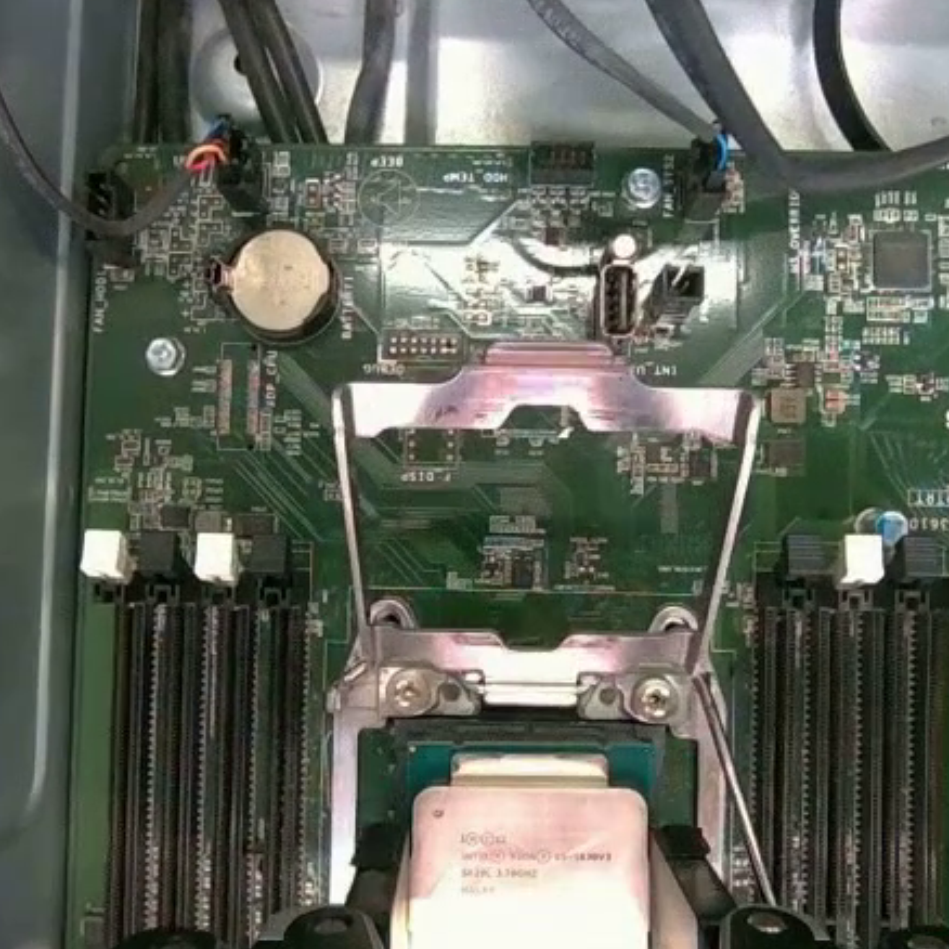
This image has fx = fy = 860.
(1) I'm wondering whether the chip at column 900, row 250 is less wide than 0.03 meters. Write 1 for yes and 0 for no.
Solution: 1
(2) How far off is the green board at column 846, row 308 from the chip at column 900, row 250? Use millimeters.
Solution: Somewhere around 16 millimeters.
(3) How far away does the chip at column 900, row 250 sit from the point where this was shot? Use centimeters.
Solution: Roughly 16.9 centimeters.
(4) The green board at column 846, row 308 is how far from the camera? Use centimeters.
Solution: About 16.9 centimeters from the camera.
